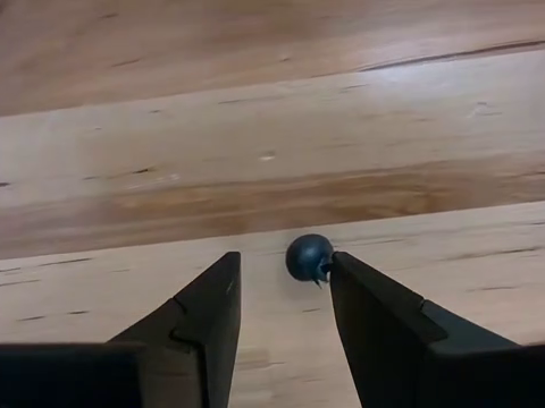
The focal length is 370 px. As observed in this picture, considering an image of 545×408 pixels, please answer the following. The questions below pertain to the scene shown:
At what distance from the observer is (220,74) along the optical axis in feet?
0.316

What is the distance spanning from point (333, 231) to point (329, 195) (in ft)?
0.040

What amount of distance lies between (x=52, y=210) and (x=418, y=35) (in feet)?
0.374

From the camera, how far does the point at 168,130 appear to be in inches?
3.99

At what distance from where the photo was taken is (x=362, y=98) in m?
0.100

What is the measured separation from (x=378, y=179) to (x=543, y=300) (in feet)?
0.257

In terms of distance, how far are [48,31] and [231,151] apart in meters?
0.055

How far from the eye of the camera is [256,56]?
95 millimetres

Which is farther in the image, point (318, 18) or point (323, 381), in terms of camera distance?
point (323, 381)

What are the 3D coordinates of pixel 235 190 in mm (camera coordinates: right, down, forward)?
(-11, -4, 109)

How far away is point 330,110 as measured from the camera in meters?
0.101

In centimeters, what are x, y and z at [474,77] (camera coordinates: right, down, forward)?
(5.4, -3.4, 10.0)

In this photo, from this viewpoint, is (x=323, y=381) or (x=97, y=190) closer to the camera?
(x=97, y=190)

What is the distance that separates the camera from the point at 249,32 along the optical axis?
0.304ft

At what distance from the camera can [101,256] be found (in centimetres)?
11.6

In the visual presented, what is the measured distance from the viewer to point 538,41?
0.318 ft

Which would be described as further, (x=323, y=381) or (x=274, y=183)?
(x=323, y=381)

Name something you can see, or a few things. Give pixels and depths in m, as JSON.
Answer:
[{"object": "small dark ball", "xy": [308, 257], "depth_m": 0.114}]
